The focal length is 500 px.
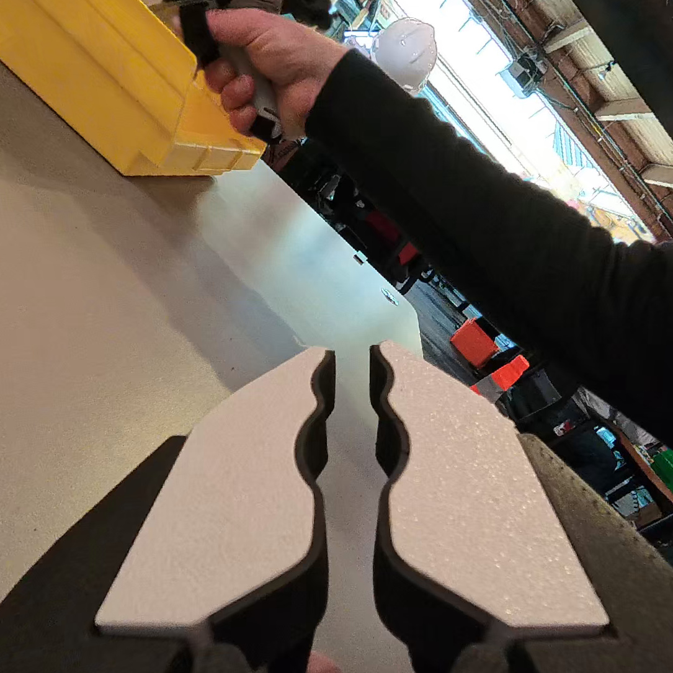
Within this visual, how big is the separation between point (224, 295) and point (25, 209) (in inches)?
5.23

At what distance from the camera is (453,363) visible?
432.1cm

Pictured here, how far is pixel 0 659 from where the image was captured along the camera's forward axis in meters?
0.057

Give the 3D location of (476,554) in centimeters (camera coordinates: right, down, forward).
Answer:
(2.0, 3.1, 6.7)

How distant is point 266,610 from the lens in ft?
0.208

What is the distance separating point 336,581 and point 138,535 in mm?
190

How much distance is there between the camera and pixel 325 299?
1.772ft

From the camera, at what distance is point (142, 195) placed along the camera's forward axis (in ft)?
1.309

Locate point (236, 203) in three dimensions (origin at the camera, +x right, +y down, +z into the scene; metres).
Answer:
(-0.105, -0.136, 0.551)

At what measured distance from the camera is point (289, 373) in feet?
0.367

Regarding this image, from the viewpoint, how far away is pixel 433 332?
180.01 inches

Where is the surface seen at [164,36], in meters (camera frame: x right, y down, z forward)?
(-0.110, -0.189, 0.349)

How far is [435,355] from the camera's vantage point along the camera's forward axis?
4.086 m

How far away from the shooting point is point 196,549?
2.74 inches

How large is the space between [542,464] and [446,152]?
0.380 metres
